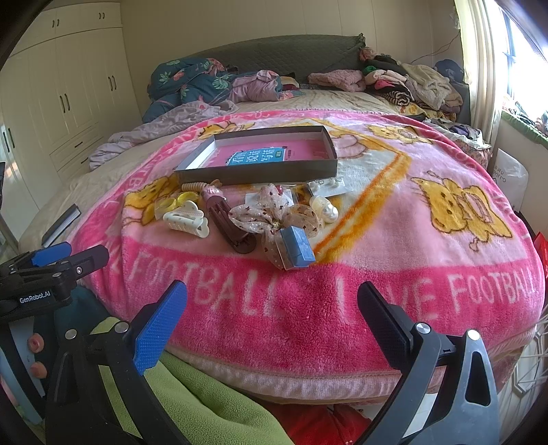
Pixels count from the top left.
### Estimate how far from the lens pixel (190, 265) is. Answer in inches. No need to be exact.
10 inches

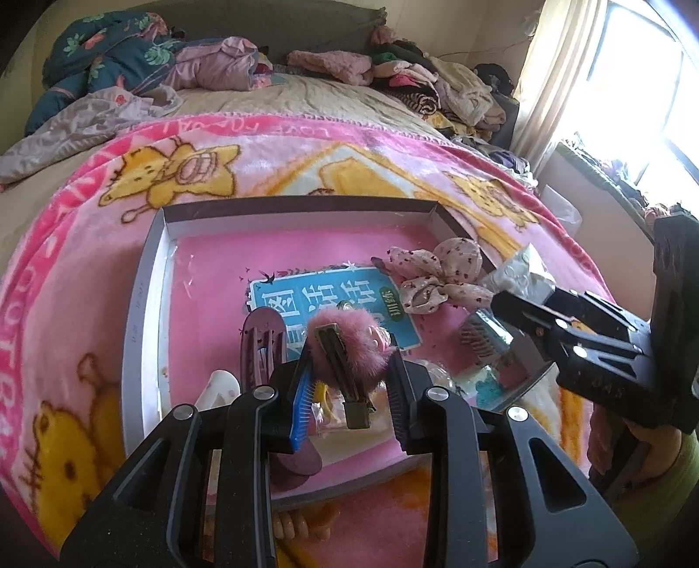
### Estimate how far from the lens pixel (500, 216) is. Answer in inches. No need to be exact.
17 inches

